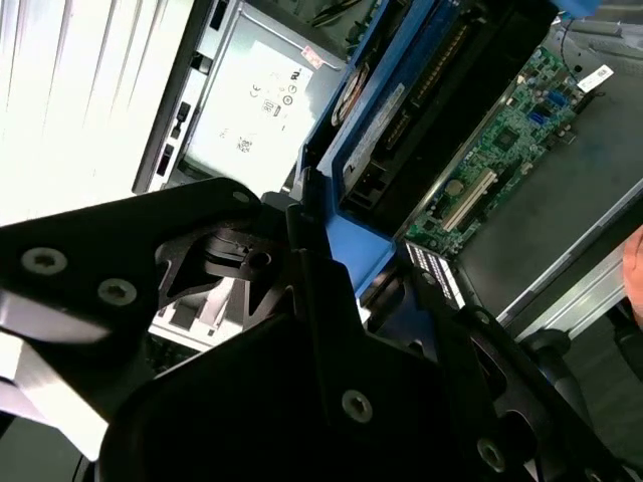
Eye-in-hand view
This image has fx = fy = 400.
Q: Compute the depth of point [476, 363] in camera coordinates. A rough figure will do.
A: Approx. 9 centimeters.
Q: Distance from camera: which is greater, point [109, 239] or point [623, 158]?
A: Point [623, 158].
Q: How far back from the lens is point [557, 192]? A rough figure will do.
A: Approx. 40 centimeters.
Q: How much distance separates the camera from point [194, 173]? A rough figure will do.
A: Approx. 30 centimeters.
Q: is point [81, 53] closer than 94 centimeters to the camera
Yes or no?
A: Yes.
